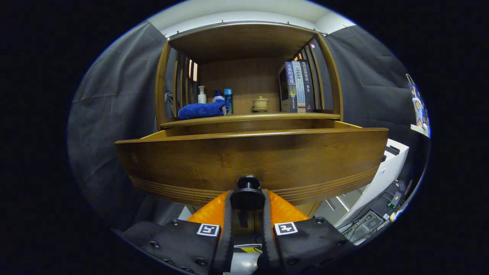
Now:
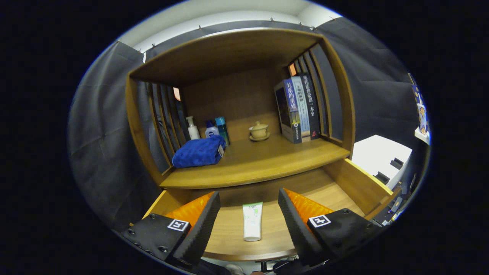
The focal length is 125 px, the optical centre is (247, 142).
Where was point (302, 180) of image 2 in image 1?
hidden
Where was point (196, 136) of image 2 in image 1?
[204, 102]
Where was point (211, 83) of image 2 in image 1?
[226, 63]
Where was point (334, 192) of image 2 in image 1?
hidden
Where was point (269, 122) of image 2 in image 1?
[271, 99]
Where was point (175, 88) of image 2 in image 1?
[195, 63]
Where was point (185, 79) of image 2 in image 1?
[204, 57]
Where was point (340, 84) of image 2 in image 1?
[327, 62]
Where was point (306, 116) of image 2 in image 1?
[302, 90]
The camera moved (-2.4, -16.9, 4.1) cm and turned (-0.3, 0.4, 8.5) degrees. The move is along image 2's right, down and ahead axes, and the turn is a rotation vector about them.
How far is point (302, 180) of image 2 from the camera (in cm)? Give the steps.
Same point in image 1: hidden, so can't triangulate
Depth by eye ≈ 38.8 cm
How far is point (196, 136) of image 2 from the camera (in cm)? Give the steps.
Same point in image 1: (204, 102)
Lens distortion: too large to triangulate
Depth by eye ≈ 57.3 cm
